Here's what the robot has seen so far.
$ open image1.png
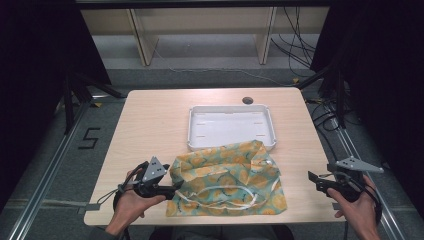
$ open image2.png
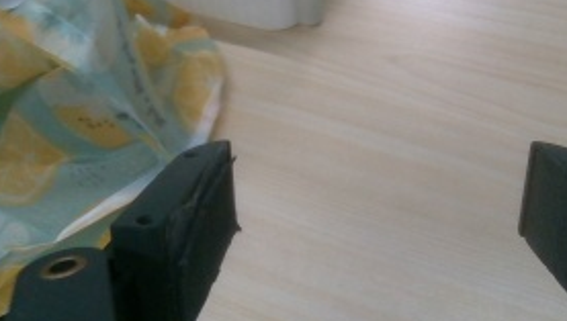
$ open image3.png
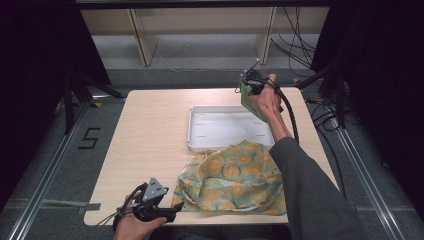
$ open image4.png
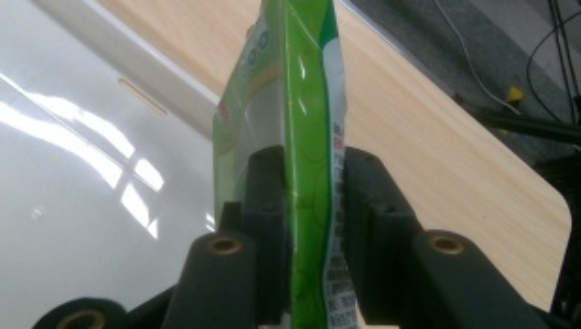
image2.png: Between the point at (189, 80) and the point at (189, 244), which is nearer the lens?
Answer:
Pretty sure it's the point at (189, 244).
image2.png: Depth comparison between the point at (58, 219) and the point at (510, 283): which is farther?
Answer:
The point at (58, 219) is deeper.
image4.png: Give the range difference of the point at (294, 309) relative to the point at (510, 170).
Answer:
-10.5 inches, approximately.
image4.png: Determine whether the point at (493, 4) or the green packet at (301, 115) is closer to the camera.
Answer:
It's the green packet at (301, 115).
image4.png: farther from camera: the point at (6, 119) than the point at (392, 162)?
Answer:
no
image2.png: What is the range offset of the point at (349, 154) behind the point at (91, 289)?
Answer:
6.4 inches behind.
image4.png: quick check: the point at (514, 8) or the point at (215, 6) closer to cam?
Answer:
The point at (215, 6).
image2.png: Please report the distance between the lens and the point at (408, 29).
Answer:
Maybe 10.6 inches.
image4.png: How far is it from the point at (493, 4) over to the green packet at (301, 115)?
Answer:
Roughly 60.3 inches.
